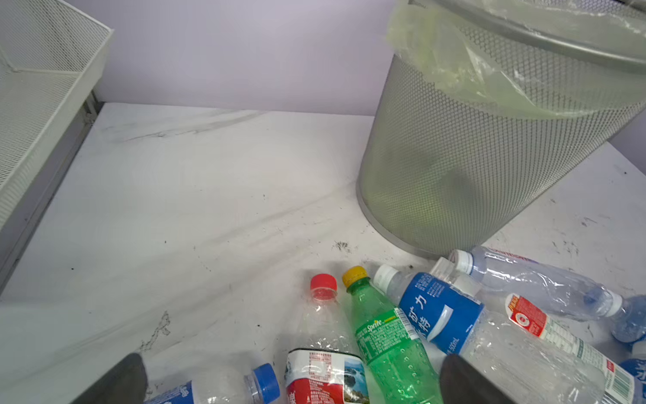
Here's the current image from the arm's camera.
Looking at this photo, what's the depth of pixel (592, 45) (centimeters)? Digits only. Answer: 21.2
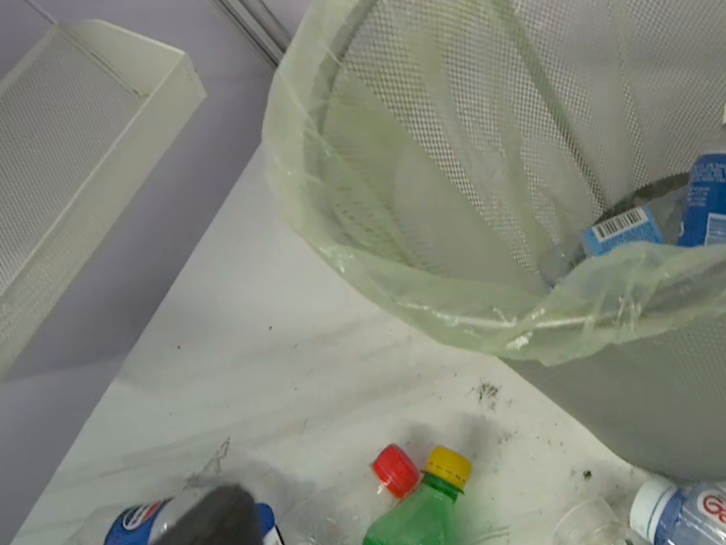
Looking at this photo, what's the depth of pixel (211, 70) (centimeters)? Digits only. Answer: 83.0
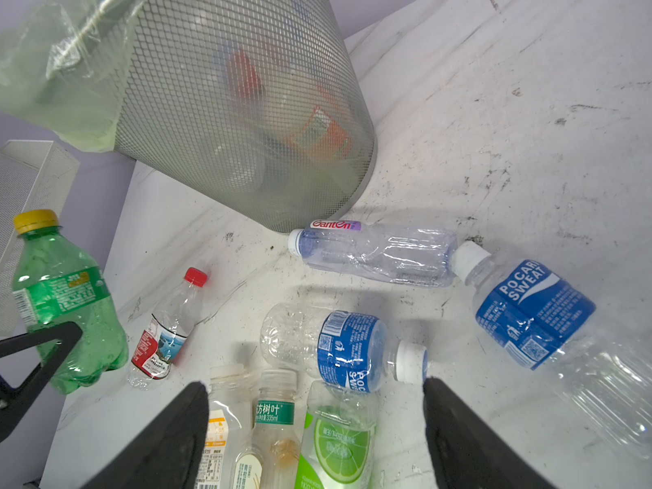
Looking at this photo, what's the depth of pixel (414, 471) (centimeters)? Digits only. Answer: 24.6
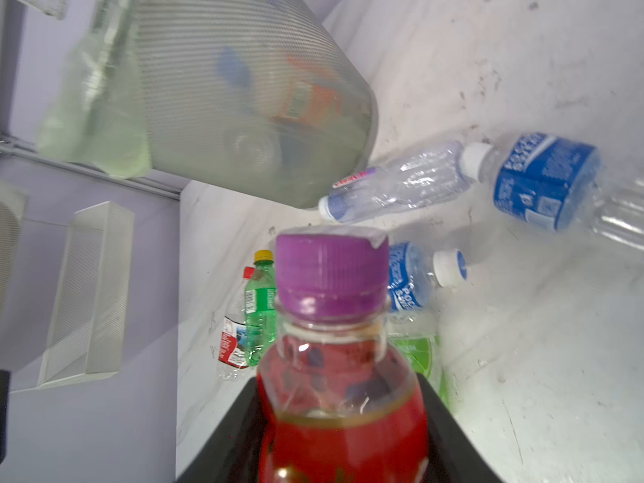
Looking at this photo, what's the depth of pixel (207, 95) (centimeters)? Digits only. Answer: 21.8
